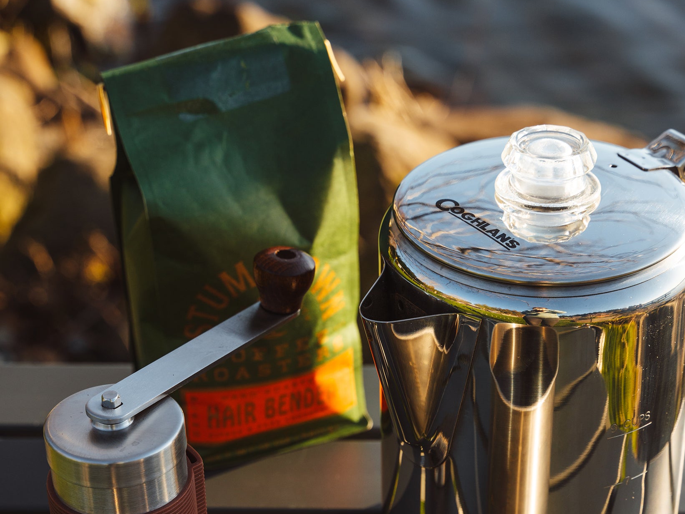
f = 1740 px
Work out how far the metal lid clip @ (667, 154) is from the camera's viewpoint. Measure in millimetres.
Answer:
734 millimetres or so.
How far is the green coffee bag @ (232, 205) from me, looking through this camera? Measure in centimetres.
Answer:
81.0 centimetres from the camera.
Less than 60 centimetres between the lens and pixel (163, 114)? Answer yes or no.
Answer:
no
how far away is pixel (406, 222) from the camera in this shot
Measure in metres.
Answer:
About 0.692 metres.
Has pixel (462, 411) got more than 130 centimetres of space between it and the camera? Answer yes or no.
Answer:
no
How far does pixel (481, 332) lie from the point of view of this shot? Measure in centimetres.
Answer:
It's 65.8 centimetres away.
